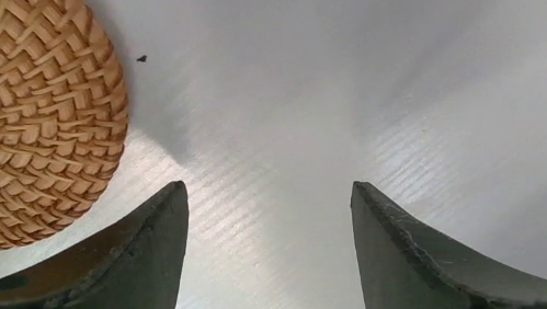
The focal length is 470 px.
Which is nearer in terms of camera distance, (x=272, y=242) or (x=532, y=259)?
(x=272, y=242)

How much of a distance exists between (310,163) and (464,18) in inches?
2.70

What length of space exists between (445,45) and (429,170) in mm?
49

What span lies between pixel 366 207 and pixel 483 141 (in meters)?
0.075

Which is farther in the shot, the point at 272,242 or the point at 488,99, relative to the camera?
the point at 272,242

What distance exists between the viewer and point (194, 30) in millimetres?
134

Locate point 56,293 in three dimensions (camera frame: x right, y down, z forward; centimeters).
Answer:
(-3.0, 1.9, 6.7)

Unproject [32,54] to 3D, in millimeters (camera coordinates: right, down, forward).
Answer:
(-65, -27, 126)

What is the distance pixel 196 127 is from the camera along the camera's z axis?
0.151 metres

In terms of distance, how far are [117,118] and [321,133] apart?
6.6 centimetres

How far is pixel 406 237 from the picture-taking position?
3.83 inches

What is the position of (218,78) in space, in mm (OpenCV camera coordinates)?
(-17, -23, 143)

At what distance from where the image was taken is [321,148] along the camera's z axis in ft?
0.536

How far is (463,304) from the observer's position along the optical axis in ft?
0.209

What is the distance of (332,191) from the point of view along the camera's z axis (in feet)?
0.574

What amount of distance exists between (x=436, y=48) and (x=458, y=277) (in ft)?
0.309

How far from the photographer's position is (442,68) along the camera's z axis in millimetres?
153

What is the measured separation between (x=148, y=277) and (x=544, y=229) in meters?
0.178

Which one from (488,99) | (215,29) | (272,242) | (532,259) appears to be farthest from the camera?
(532,259)

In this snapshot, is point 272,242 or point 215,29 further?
point 272,242

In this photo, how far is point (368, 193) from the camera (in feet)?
0.424

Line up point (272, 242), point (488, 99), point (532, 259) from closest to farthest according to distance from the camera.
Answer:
point (488, 99) < point (272, 242) < point (532, 259)

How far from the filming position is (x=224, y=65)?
0.463 feet
